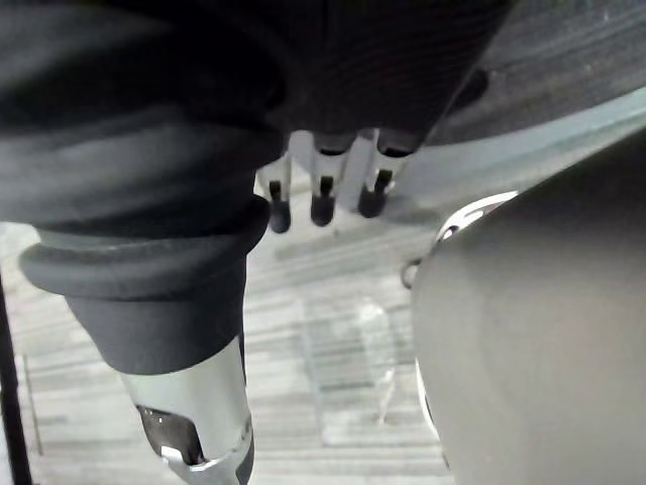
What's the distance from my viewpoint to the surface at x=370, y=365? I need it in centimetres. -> 61.3 cm
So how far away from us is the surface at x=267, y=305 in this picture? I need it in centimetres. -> 69.6 cm
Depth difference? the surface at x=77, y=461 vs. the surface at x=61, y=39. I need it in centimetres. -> 82.2 cm
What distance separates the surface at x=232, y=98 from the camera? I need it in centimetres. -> 8.8 cm
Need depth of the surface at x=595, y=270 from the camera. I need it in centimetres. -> 13.3 cm
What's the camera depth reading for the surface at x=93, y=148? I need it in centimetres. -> 7.5 cm
